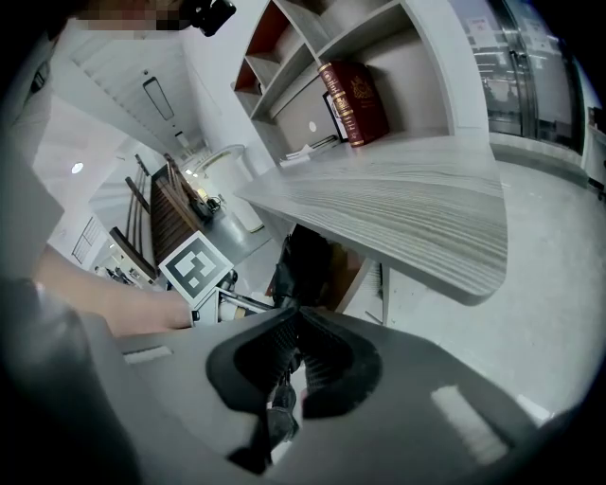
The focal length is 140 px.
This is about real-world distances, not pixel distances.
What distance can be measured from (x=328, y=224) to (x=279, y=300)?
145mm

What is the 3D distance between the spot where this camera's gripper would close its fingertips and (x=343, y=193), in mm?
123

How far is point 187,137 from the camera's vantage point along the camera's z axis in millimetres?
2873

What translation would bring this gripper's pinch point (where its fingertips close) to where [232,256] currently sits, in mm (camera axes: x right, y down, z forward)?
(-603, 88, 1083)

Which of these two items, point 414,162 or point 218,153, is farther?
point 218,153

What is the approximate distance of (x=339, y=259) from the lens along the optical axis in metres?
0.259

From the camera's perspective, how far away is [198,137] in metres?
3.203

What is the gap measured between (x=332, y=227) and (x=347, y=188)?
6.9 cm

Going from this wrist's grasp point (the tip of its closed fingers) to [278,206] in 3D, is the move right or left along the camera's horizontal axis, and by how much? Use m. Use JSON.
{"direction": "left", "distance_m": 0.028}

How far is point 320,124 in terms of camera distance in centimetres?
53.5

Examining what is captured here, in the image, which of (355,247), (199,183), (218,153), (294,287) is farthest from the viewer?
(199,183)

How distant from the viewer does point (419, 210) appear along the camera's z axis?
80 mm

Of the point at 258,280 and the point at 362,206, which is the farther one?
the point at 258,280

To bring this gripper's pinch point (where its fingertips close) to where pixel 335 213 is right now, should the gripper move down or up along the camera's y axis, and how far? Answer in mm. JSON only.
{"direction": "up", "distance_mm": 77}

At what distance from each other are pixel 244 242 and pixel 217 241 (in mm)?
737

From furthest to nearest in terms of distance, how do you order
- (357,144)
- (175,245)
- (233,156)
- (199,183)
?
(199,183) → (175,245) → (233,156) → (357,144)

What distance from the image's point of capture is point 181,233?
7.852 ft

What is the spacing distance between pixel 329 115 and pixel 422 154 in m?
0.515

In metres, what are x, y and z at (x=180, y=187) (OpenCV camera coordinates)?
(-2.820, -1.243, 2.632)

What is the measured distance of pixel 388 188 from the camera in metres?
0.116

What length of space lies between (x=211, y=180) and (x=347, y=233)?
4.478 ft

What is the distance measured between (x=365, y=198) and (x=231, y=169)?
49.82 inches

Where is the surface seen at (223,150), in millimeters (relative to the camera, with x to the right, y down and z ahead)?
(-607, -707, 932)

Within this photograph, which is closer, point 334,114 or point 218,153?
point 334,114

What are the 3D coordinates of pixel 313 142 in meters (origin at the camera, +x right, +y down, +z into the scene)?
(0.063, -0.500, 0.646)

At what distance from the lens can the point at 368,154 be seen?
0.742 feet

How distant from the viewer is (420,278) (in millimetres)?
57
